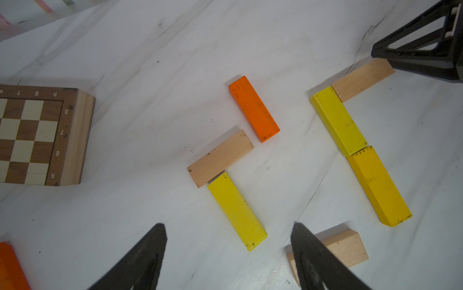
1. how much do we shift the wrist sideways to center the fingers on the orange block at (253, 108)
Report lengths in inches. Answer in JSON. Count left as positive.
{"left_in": -1.3}
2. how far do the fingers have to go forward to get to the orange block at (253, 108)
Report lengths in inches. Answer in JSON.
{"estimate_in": 6.1}
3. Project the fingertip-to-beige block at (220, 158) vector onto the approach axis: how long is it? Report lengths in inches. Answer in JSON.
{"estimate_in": 4.6}
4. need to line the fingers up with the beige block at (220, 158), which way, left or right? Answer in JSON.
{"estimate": "left"}
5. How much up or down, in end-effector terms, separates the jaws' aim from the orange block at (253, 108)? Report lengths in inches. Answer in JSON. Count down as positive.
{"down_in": -1.0}
